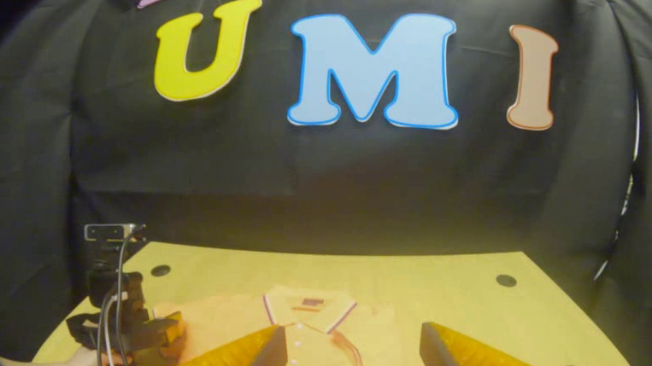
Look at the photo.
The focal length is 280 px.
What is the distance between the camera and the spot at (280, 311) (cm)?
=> 41.1 centimetres.
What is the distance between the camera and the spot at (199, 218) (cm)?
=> 63.0 centimetres.
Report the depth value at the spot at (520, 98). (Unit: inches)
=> 17.8 inches.
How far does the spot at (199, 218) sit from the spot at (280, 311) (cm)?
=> 35.8 centimetres.
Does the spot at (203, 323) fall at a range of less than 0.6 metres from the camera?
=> Yes.
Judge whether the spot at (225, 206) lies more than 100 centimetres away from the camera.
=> No.
